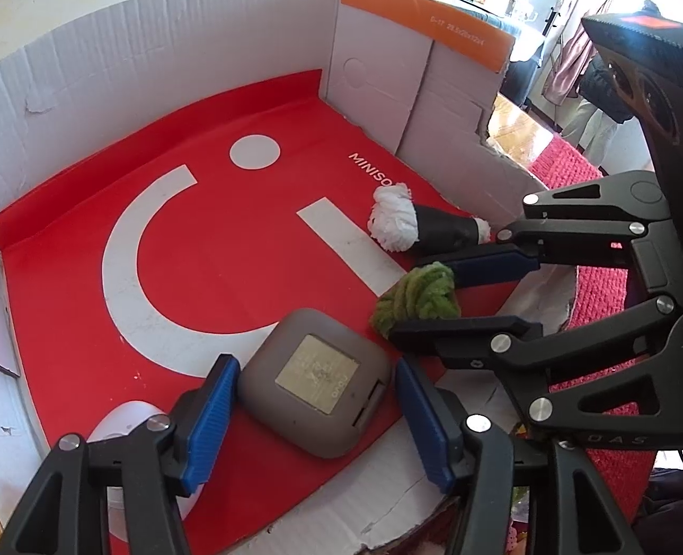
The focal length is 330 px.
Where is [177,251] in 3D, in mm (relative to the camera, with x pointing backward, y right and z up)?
(-148, -82, 13)

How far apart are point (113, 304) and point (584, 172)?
0.455 m

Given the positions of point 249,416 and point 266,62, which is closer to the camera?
point 249,416

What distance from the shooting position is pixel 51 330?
11.1 centimetres

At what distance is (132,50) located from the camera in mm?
114

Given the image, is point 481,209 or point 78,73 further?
point 481,209

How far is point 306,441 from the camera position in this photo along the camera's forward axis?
0.329ft

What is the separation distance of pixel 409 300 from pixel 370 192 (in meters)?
0.088

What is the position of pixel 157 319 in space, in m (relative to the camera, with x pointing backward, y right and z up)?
(-0.129, -0.083, -0.019)

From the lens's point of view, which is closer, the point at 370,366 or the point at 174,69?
the point at 370,366

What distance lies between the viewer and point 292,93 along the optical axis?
21.2 centimetres

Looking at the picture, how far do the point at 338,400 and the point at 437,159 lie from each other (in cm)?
15.9

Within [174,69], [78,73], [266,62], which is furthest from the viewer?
[266,62]

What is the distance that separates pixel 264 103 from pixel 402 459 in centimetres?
22.8

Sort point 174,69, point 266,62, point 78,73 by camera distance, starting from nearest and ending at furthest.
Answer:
point 78,73 < point 174,69 < point 266,62

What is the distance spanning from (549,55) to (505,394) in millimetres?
2993

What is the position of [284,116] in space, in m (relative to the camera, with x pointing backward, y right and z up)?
(-0.212, -0.040, 0.116)

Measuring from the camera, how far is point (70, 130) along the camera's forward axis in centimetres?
11.7

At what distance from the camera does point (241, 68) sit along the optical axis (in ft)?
0.560

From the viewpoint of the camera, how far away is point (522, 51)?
3.443 feet

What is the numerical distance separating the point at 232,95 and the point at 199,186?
7.0 centimetres

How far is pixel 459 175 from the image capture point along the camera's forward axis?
18.6cm

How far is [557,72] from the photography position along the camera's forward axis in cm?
178.8
